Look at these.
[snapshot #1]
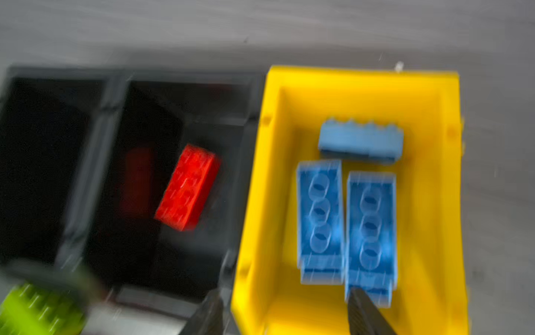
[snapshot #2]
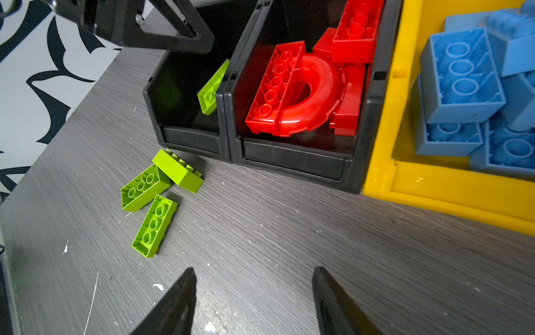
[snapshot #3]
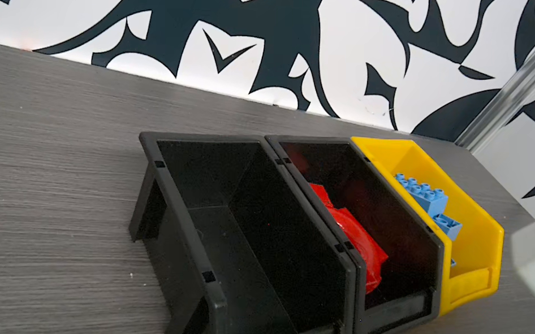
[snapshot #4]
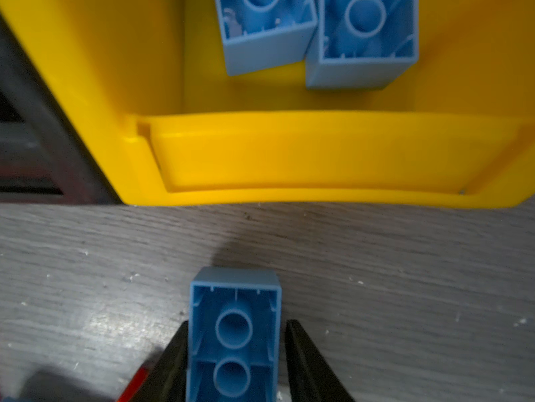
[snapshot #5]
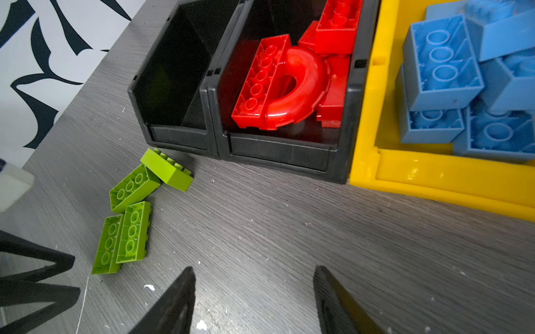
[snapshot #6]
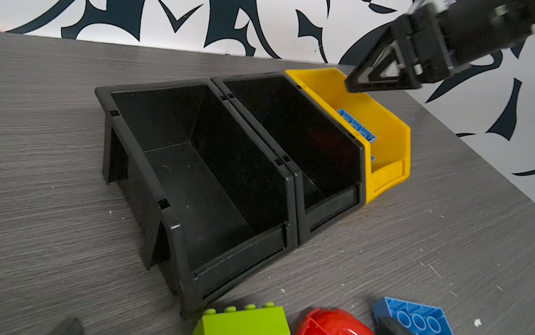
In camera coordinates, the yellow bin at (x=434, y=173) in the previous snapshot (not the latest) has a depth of 4.5 inches.
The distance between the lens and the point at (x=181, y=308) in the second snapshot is 2.9 inches.
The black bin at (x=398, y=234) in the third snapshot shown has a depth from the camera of 14.9 inches.
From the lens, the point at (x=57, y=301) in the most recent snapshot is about 7.6 inches away.
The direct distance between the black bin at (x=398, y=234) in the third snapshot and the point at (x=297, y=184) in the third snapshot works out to 4.8 inches.
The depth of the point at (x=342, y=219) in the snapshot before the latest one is 6.3 inches.
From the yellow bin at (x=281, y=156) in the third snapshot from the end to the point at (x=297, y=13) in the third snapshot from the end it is 2.1 inches.
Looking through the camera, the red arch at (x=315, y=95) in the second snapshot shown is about 6.7 inches away.
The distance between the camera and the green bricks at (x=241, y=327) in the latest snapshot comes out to 8.2 inches.
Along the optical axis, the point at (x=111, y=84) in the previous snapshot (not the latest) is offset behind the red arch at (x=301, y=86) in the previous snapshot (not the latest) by 10.1 inches.
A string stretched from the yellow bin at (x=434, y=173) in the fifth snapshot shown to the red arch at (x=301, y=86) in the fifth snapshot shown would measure 4.5 inches.
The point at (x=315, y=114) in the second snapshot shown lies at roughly 6.5 inches from the camera.
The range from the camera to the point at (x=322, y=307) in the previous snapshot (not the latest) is 3.3 inches.
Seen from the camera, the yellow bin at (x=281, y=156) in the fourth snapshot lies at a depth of 2.4 inches.
